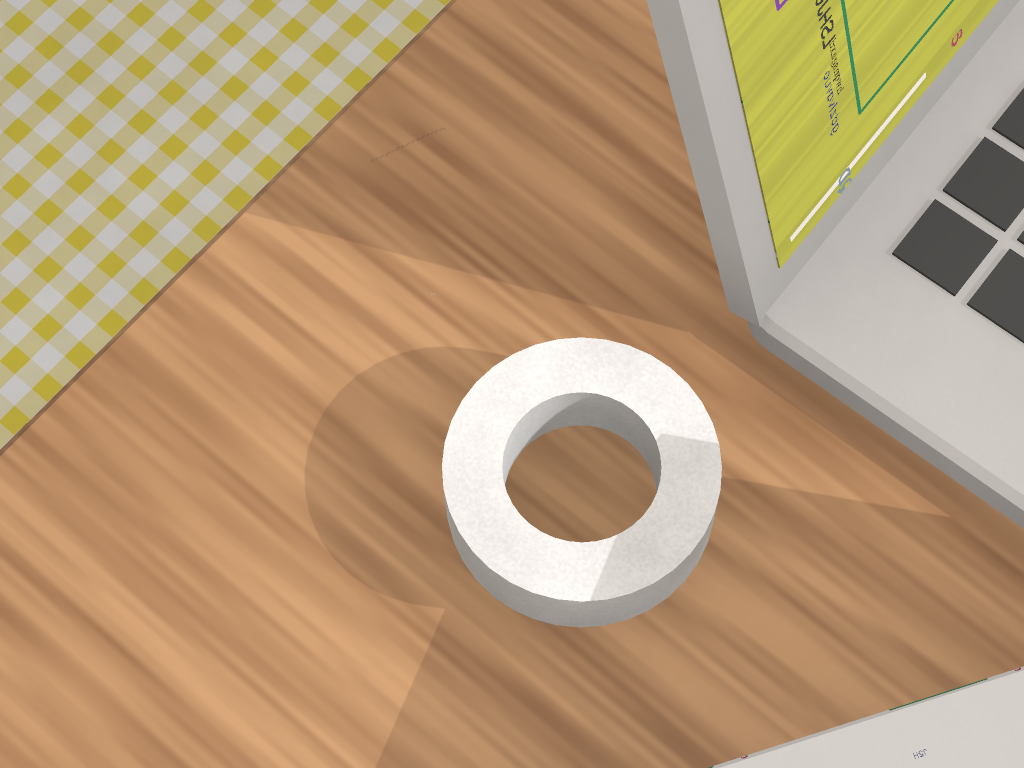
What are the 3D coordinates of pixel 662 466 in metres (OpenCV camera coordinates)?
(0.030, 0.017, 0.442)

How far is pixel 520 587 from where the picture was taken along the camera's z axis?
43.4 cm

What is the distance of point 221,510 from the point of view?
1.511ft

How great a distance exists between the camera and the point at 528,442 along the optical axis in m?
0.46

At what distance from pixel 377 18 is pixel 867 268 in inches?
31.12

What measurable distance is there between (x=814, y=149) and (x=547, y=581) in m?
0.10

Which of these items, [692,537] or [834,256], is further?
[834,256]

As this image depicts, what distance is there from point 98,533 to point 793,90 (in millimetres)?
169

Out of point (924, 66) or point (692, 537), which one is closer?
point (692, 537)

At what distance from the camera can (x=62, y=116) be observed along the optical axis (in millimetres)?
1201

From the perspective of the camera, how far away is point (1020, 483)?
0.45 m

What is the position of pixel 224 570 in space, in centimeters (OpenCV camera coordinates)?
(-5.9, 3.9, 45.6)

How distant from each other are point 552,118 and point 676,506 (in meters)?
0.10

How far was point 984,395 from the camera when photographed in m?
0.46

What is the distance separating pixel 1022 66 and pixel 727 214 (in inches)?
3.74

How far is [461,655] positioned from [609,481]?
1.90 inches

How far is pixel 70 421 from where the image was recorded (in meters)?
0.47

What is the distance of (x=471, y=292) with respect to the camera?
0.48 metres

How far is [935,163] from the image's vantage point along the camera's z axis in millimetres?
475

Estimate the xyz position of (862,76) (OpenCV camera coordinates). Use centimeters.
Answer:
(7.1, -6.2, 44.4)
